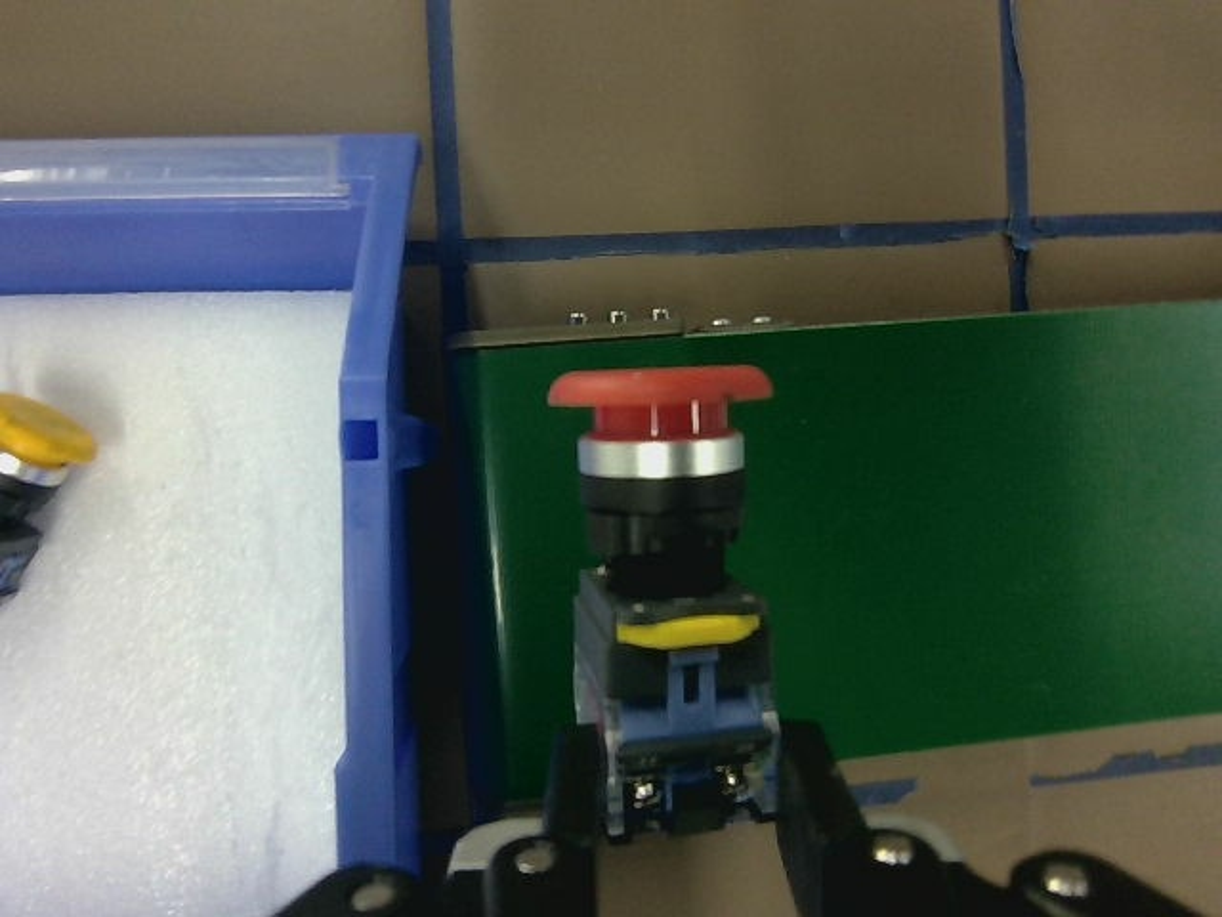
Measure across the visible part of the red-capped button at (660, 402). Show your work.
Physical size: about 1.2 cm
Opposite edges: (659, 369), (662, 438)
Apparent size = sqrt((662 - 659)^2 + (438 - 369)^2) = 69 px
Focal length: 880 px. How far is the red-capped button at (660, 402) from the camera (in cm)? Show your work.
Distance = focal length * physical size / apparent size = 880 * 1.2 / 69 = 15.3 cm
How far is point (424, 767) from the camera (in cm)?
33.6
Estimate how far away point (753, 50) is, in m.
0.363
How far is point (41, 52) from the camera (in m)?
0.333
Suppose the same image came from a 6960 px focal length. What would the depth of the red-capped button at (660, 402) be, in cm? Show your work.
Distance = focal length * physical size / apparent size = 6960 * 1.2 / 69 = 121.0 cm
